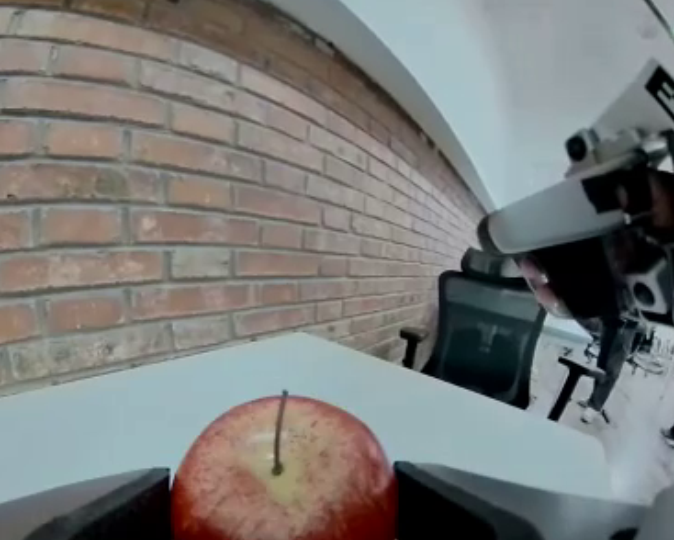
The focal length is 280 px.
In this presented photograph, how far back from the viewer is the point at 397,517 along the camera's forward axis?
63 mm

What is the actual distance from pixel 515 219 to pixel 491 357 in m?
1.21

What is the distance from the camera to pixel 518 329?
1.12 m

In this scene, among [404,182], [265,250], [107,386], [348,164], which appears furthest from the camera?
[404,182]

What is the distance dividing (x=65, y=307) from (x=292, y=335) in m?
0.43

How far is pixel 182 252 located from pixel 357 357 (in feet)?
1.16

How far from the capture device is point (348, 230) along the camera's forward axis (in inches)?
29.00

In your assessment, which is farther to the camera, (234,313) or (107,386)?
(234,313)

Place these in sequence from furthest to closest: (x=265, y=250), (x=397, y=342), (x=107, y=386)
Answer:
(x=397, y=342)
(x=265, y=250)
(x=107, y=386)

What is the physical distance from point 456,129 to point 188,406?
1.17 metres

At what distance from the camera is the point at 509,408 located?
0.36 meters

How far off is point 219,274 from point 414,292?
89.3 centimetres

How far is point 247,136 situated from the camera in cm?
47.4

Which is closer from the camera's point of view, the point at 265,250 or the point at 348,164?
the point at 265,250

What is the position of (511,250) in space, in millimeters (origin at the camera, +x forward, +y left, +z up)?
(144, -93, 14)

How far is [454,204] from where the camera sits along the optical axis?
1.52m

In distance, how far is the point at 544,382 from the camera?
6.388 ft

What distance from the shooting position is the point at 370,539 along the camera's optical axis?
4.8 centimetres

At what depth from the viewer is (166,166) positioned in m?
0.36

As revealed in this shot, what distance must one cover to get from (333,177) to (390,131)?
1.139 feet

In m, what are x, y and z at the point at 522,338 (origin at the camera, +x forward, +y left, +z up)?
(1.099, -0.811, -0.255)

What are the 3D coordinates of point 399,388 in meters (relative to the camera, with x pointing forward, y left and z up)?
(0.389, -0.098, -0.172)
